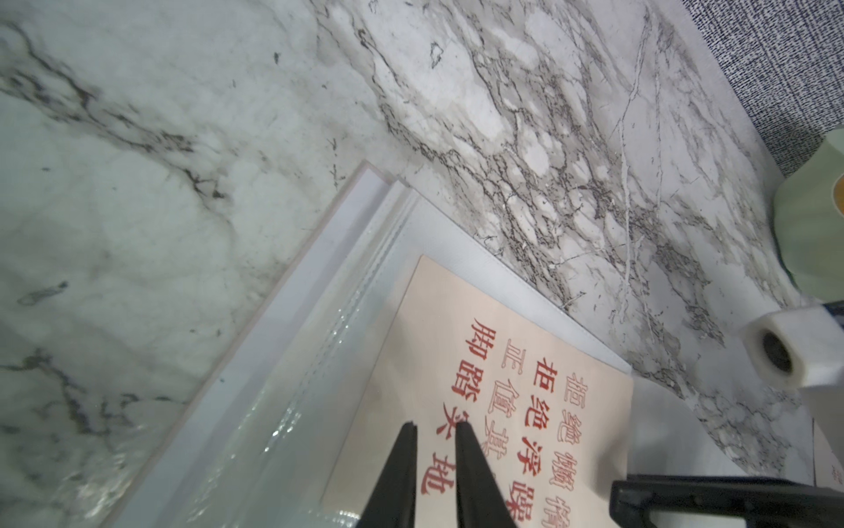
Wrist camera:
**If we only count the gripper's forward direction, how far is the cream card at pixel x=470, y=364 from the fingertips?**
The cream card at pixel x=470, y=364 is 3.6 centimeters ahead.

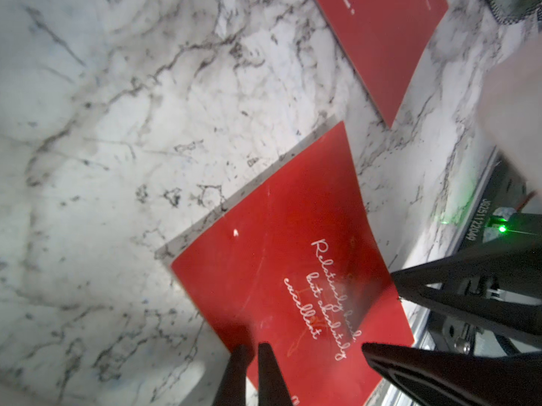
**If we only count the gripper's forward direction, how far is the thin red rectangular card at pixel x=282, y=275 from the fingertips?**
The thin red rectangular card at pixel x=282, y=275 is 1.3 centimeters ahead.

